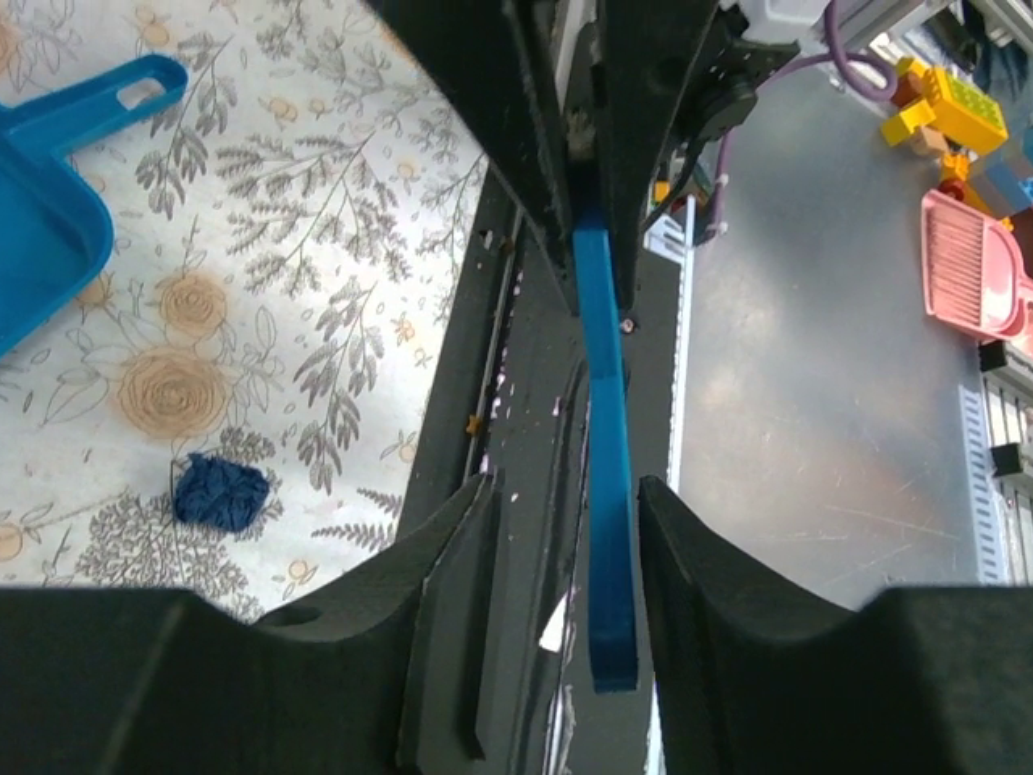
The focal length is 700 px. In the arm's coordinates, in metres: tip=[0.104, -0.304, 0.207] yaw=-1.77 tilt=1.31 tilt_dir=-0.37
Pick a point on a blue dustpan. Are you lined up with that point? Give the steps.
Blue dustpan: at (4, 238)
Going straight down, the gripper lands at: (569, 482)
Error right in the picture ≈ -0.145 m
Error up in the picture ≈ 0.121 m
Picture right, in the arm's axes = (cos(yaw), sin(yaw)) = (cos(-1.77), sin(-1.77)) = (-0.198, -0.980)
Picture up, in the arm's axes = (-sin(yaw), cos(yaw)) = (0.980, -0.198)
Move = error right · picture right + error up · picture up = -0.145 · (-0.198, -0.980) + 0.121 · (0.980, -0.198) = (0.147, 0.118) m
New position = tip + move = (0.104, -0.304) + (0.147, 0.118) = (0.251, -0.186) m
Length of the move = √(0.147² + 0.118²) = 0.189 m
Lined up (within 0.02 m)? 0.189 ≥ 0.02, so no
